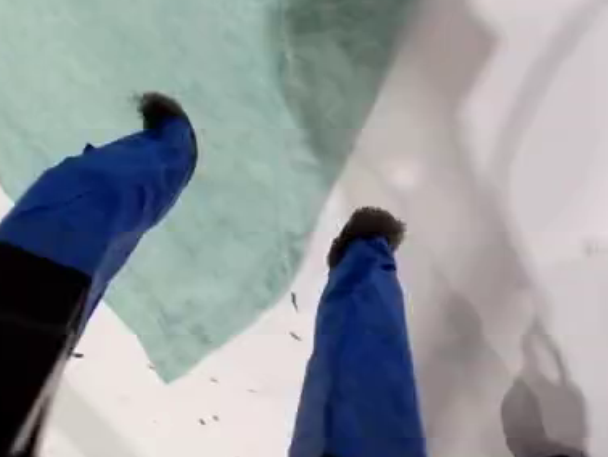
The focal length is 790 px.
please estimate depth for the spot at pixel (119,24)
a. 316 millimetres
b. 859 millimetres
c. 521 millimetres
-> a. 316 millimetres
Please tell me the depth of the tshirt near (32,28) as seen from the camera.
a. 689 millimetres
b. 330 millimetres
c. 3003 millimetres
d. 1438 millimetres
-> b. 330 millimetres
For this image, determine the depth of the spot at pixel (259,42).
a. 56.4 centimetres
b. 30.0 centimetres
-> b. 30.0 centimetres
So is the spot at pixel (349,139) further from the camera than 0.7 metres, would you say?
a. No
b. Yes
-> a. No
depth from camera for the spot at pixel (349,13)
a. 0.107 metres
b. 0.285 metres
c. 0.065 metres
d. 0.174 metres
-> b. 0.285 metres
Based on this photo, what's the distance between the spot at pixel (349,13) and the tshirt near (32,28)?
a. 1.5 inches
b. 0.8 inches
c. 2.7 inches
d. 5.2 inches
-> d. 5.2 inches
